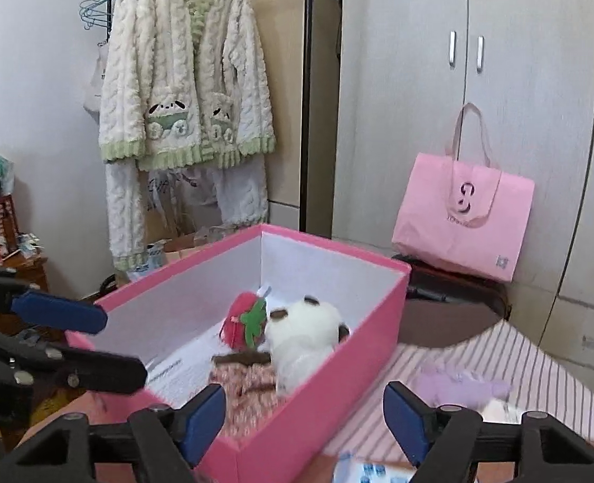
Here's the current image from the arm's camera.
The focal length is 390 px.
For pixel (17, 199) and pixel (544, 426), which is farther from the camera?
pixel (17, 199)
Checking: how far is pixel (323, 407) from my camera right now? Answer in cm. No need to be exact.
28
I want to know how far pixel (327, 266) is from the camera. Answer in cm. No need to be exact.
47
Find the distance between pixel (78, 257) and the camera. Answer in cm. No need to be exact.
154
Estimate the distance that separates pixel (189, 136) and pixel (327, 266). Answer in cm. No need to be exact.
78
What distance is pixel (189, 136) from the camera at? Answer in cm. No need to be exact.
108
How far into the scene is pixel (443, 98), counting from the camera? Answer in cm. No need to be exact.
94
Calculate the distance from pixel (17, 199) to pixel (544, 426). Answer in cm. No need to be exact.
167
